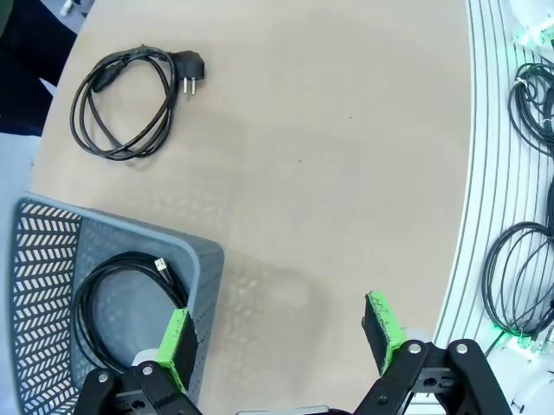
In camera coordinates, point (x=489, y=15) has a depth of 48 cm.
In this image, the depth of point (x=173, y=70) is roughly 33 cm.
The distance from the camera to point (x=458, y=176) is 34 cm.
The camera depth at the coil at (x=117, y=306) is 35 cm.
As for point (x=60, y=182) and point (x=43, y=302), the farther away is point (x=60, y=182).
